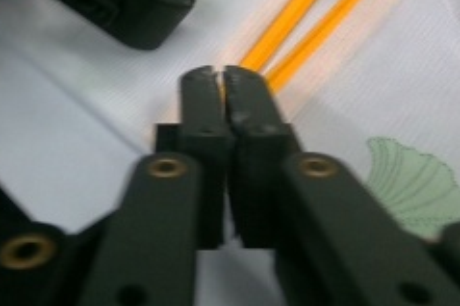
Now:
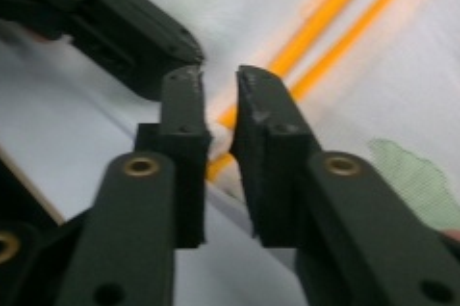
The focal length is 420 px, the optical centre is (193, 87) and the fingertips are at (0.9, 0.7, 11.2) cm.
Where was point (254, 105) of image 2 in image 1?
[236, 105]
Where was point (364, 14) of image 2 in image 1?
out of view
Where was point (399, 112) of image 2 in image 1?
[400, 95]
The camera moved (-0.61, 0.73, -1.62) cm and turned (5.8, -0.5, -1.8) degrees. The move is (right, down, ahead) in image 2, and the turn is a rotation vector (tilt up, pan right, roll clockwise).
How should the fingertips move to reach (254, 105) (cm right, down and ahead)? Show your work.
In image 1: (236, 105)
Lens distortion: small
Without the rotation = (236, 105) rotated by (-5.8, 0.5, 1.8) degrees = (239, 149)
Disparity in y = 149 - 105 = 44 px
Pixels from centre = 149 - 87 = 62 px
Depth = (focal length * move down - pixels from centre * move ahead) / disparity = (420 * 0.73 - 62 * (-1.62)) / 44 = (306.6 - (-100.44)) / 44 = 407.04 / 44 = 9.3 cm
Right of the camera = (x - centre x) * depth / focal length = (254 - 193) * 9.3 / 420 = 1.4 cm
Down from the camera = (y - centre y) * depth / focal length = (105 - 87) * 9.3 / 420 = 0.4 cm
Offset = (right, down, depth) - fingertips = (1.4, 0.4, 9.3) - (0.9, 0.7, 11.2) = (0.5, -0.3, -1.9) cm
Between the fingers? yes
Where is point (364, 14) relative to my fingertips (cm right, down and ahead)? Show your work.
In image 1: out of view, so can't triangulate
Depth by eye ~ 15.4 cm
Right of the camera = (x - centre x) * depth / focal length = (364 - 193) * 15.4 / 420 = 6.3 cm
Down from the camera = (y - centre y) * depth / focal length = (14 - 87) * 15.4 / 420 = -2.7 cm
Offset = (right, down, depth) - fingertips = (6.3, -2.7, 15.4) - (0.9, 0.7, 11.2) = (5.4, -3.4, 4.2) cm
Between the fingers? no
